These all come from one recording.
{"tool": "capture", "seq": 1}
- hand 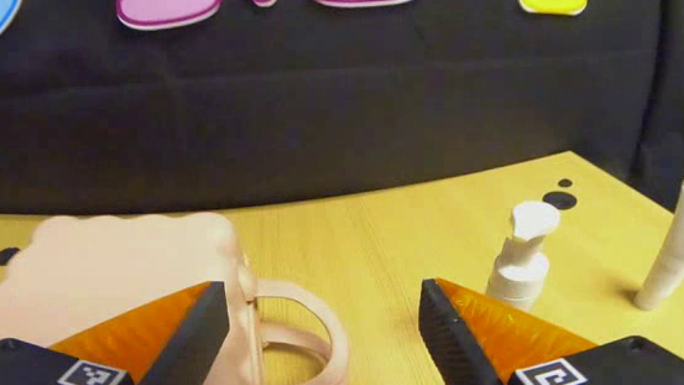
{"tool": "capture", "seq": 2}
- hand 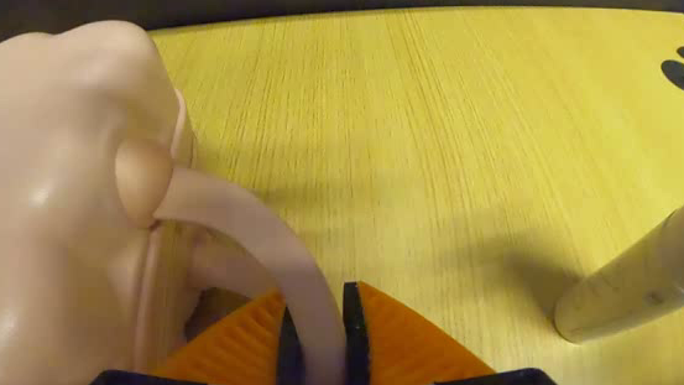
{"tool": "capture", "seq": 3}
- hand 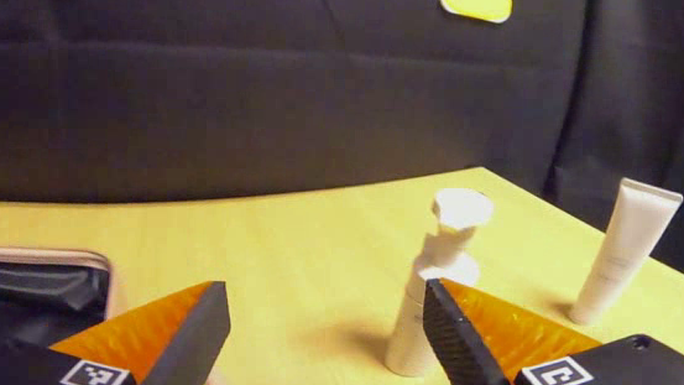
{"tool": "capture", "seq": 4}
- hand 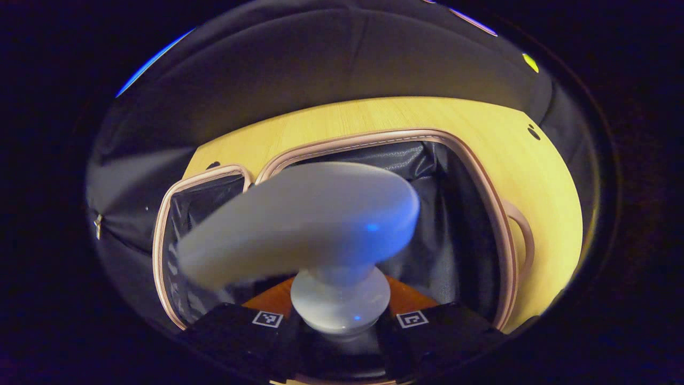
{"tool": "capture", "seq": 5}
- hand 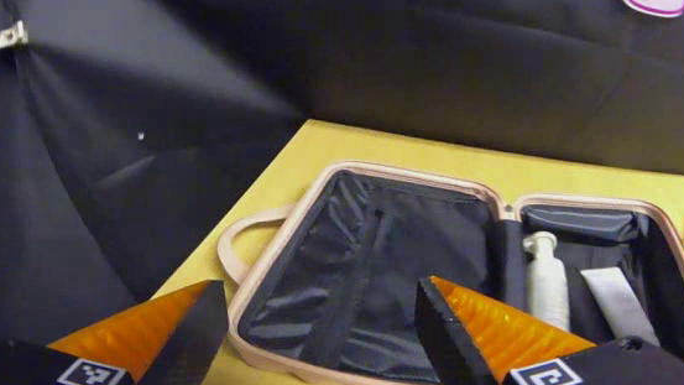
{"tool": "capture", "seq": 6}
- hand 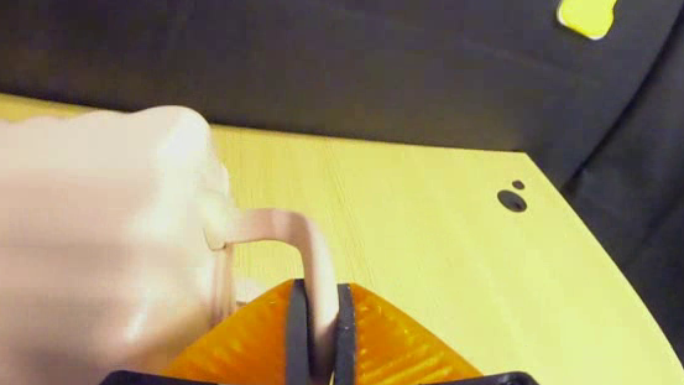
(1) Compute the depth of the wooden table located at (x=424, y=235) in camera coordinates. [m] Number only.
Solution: 0.461
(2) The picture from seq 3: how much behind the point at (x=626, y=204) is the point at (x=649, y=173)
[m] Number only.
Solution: 0.411
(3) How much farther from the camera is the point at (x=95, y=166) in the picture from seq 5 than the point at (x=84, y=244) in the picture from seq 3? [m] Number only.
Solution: 0.134
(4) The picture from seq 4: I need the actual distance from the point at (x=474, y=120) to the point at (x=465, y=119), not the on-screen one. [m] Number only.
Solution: 0.036
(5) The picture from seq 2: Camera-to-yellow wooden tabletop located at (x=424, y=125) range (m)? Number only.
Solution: 0.294
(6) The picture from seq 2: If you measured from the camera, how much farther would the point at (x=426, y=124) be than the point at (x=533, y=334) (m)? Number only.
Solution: 0.079
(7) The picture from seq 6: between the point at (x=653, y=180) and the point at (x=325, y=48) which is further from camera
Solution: point at (x=653, y=180)
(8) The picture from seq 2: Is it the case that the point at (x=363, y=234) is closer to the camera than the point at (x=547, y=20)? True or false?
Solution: true
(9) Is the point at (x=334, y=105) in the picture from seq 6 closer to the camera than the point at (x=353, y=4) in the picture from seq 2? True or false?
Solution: false
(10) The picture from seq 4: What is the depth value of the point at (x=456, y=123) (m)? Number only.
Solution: 0.280
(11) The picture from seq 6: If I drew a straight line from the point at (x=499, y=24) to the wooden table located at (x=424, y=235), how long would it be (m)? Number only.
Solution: 0.293
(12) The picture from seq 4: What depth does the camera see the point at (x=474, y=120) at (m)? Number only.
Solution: 0.283
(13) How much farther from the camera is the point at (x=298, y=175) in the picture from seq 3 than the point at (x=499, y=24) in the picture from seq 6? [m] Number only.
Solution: 0.135
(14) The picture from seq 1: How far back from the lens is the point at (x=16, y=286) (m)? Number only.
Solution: 0.228
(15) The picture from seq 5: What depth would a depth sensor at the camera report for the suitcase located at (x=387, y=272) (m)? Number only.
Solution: 0.391
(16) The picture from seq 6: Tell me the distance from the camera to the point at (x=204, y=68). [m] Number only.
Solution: 0.378
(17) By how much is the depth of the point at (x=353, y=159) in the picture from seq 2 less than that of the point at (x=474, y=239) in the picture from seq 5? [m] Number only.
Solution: 0.141
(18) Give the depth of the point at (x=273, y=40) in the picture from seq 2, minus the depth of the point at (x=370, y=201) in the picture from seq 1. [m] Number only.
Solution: -0.248
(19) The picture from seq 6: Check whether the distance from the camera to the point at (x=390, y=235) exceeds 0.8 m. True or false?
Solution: false
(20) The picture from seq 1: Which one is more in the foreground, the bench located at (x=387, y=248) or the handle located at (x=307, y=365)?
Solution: handle
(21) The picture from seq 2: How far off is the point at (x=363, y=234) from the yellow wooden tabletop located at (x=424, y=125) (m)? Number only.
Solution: 0.108
